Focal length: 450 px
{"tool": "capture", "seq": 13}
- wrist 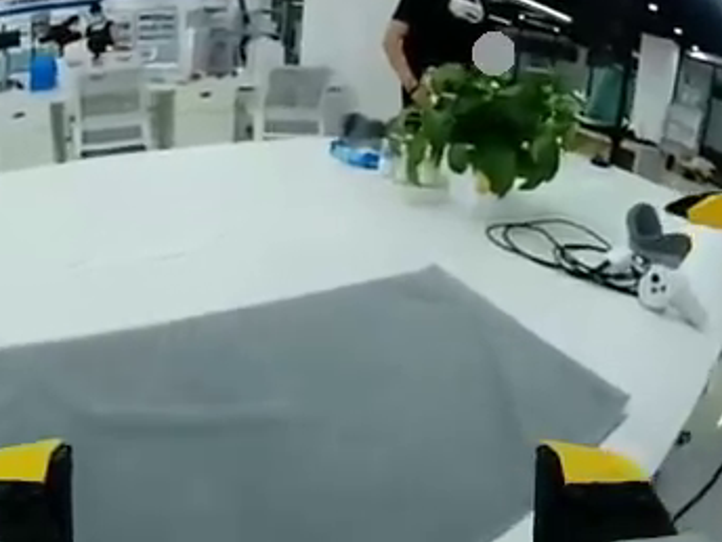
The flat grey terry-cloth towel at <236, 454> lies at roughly 31.0 cm from the camera.
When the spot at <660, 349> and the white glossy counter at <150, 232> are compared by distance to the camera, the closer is the spot at <660, 349>.
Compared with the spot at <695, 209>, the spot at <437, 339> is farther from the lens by 21.8 cm.
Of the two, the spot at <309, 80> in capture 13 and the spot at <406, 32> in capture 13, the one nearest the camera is the spot at <406, 32> in capture 13.
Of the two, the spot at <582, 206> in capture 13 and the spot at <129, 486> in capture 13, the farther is the spot at <582, 206> in capture 13.
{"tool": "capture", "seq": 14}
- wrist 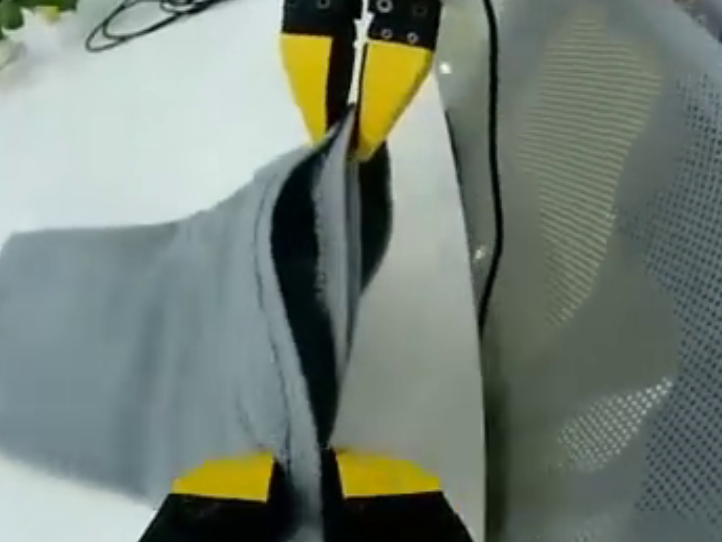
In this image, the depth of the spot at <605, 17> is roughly 18.2 cm.
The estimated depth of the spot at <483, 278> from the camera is 26.6 cm.
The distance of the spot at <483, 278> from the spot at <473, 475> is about 11.7 cm.
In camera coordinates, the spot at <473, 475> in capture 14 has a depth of 20.9 cm.
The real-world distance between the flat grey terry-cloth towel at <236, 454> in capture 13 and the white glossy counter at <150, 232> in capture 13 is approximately 43.6 cm.
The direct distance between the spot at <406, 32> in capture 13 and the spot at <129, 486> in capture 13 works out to 176.1 cm.
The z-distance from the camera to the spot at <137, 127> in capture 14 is 37.4 cm.
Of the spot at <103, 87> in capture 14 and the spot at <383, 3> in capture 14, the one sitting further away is the spot at <103, 87> in capture 14.
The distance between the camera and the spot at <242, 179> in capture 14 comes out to 32.2 cm.
